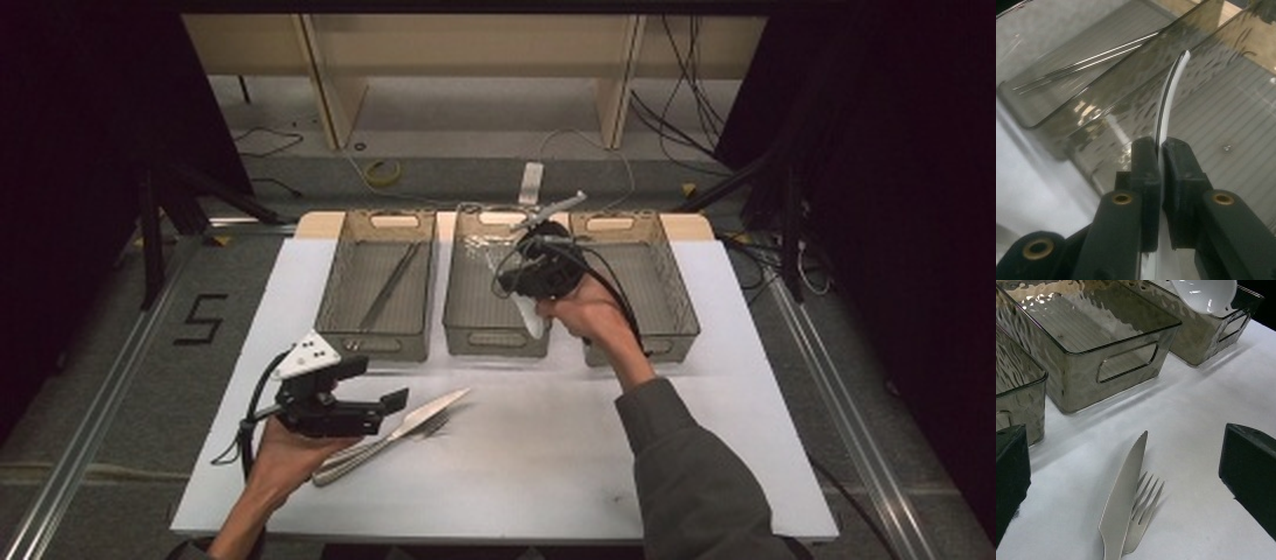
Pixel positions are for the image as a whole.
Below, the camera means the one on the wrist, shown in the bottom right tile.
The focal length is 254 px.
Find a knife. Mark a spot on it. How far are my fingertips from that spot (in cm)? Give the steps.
Where the fingertips would meet: pixel (1127, 437), depth ≈ 11.4 cm
Knife: pixel (1124, 492), depth ≈ 19.6 cm
Ahead = object depth - fingertip depth = 19.6 - 11.4 = 8.2 cm
Right of the fingertips ≈ 0.5 cm
Down from the fingertips ≈ 4.9 cm
Distance = √(ahead² + right² + down²) = √(8.2² + 0.5² + 4.9²) = 9.6 cm
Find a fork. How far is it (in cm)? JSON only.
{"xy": [1144, 505], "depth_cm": 21.3}
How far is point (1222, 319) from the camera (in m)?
0.31
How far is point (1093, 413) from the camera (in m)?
0.27
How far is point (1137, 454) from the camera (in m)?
0.22
